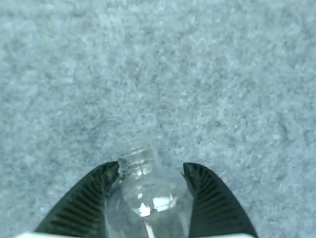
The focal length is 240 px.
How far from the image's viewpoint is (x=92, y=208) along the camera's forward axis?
0.306 feet

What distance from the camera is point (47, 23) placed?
0.518ft

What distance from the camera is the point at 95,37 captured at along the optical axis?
162 millimetres

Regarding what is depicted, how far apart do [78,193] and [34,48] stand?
10.9 centimetres

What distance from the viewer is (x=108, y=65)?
16.3 centimetres

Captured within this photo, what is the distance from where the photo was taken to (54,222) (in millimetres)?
82

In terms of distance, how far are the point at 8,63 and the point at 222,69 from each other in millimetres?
141

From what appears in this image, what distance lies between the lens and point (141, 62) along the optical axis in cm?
16.5

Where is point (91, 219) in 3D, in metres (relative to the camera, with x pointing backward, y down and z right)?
(-0.089, 0.036, -0.024)

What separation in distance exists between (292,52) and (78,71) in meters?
0.15

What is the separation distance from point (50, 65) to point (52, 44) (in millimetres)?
14

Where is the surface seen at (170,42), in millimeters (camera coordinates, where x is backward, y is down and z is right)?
(-167, -52, 9)

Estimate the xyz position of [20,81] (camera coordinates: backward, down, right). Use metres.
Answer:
(-0.161, -0.024, -0.090)

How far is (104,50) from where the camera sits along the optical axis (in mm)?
163

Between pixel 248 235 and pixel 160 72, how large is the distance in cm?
11.5

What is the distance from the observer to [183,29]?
167 millimetres

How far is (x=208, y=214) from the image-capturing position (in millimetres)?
90
